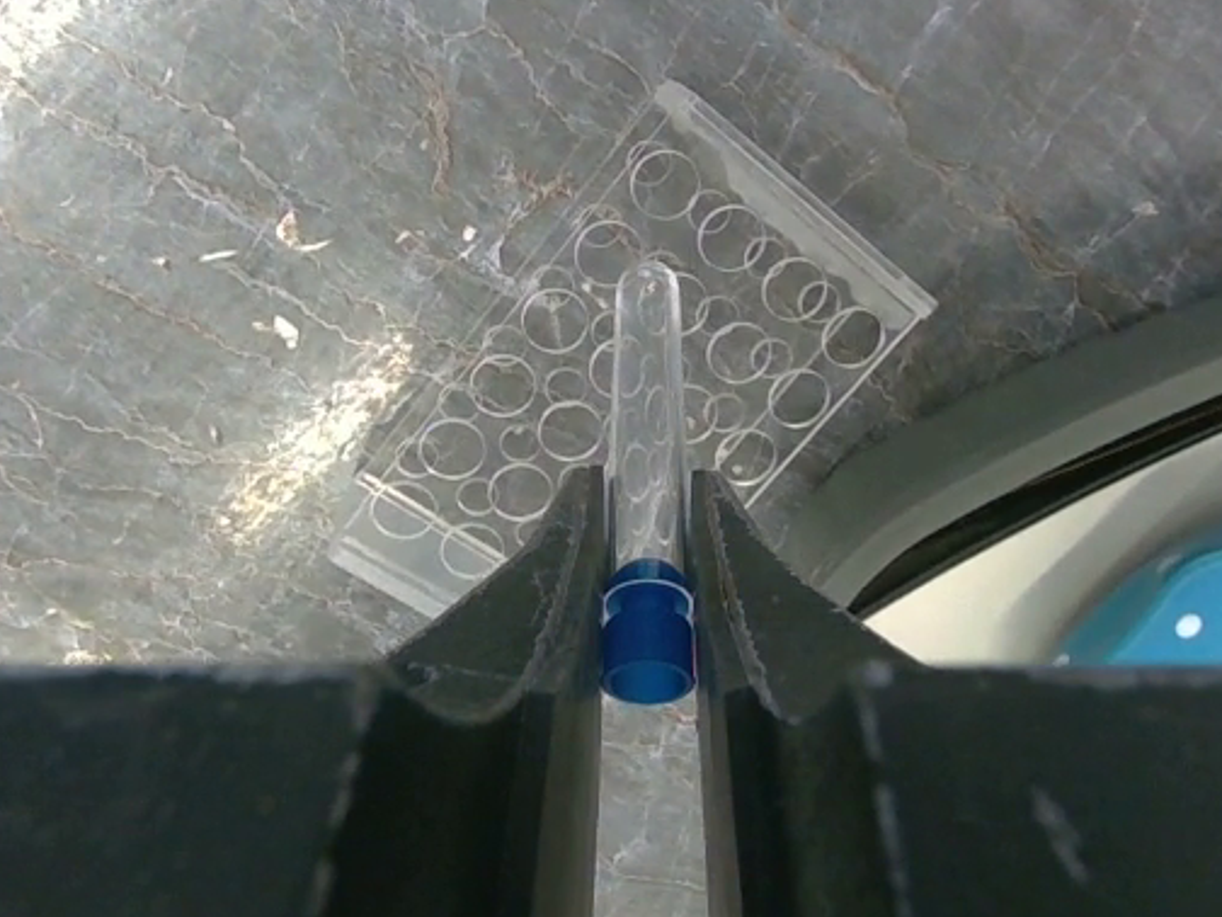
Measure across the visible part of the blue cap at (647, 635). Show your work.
Physical size: about 1.8 cm
Edges: (647, 561), (647, 704)
Apparent size = 704 - 561 = 143 px
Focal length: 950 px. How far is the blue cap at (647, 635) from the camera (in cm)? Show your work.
Distance from the camera = focal length * physical size / apparent size = 950 * 1.8 / 143 = 12.0 cm
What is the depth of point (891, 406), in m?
0.264
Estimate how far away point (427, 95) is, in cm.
21.7
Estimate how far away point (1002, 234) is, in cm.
25.1
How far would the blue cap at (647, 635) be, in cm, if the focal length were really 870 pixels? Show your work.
Distance from the camera = focal length * physical size / apparent size = 870 * 1.8 / 143 = 11.0 cm
